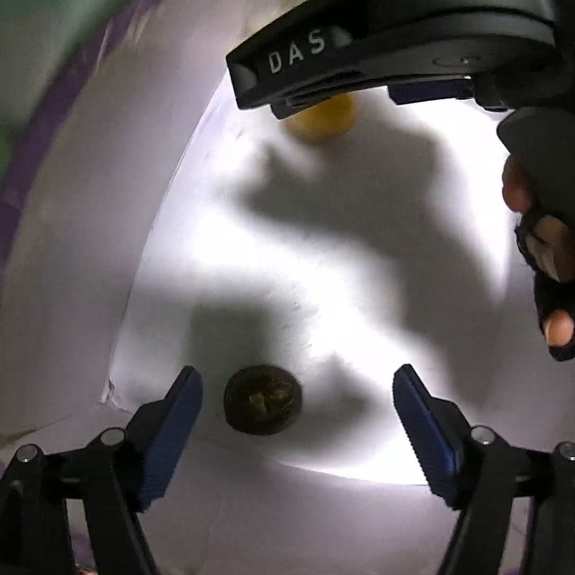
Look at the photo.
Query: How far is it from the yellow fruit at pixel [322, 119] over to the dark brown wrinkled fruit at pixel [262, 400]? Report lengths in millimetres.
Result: roughly 152 millimetres
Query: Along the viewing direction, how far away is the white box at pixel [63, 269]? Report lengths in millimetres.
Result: roughly 99 millimetres
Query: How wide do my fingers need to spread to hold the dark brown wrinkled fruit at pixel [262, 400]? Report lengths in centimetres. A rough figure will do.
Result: roughly 4 centimetres
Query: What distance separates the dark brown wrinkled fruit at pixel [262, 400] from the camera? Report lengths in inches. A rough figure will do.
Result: roughly 6 inches
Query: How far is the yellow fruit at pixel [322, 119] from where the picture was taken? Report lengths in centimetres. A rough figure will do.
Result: roughly 16 centimetres
